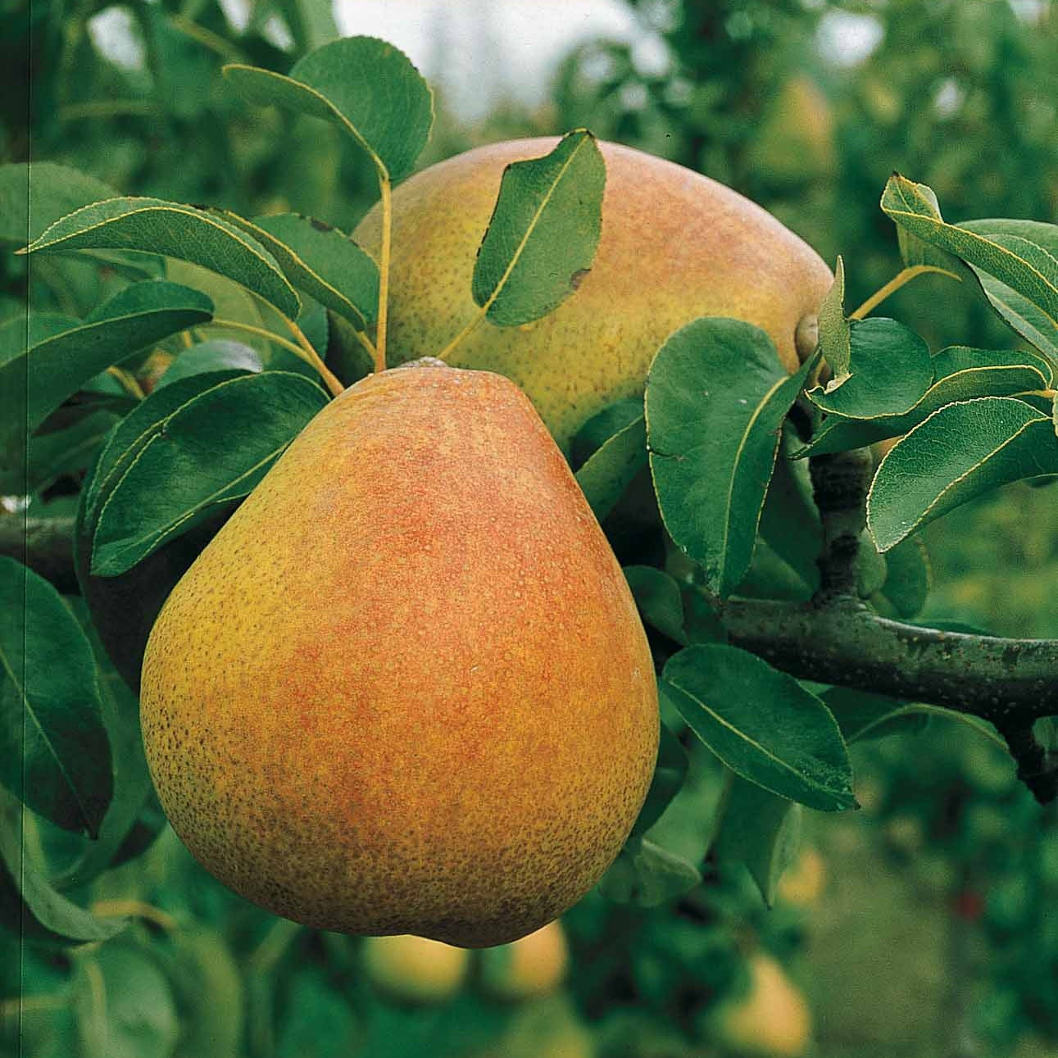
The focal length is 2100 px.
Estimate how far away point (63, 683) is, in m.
0.404
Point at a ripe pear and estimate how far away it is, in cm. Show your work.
Position in the image: (404, 675)
Endpoints: (379, 933), (438, 362)
Size in the image = √((438 - 379)² + (933 - 362)²) = 574 px
Actual size ≈ 9.2 cm
Distance = focal length × actual size / size in the image = 2100 × 9.2 / 574 = 33.7 cm
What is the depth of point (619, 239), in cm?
40.6
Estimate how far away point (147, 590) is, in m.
0.393
